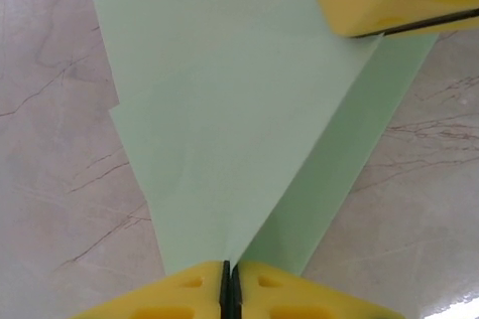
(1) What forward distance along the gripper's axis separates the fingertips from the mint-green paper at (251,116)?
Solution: Approx. 3.2 centimeters.
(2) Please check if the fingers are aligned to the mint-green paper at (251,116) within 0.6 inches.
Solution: No.
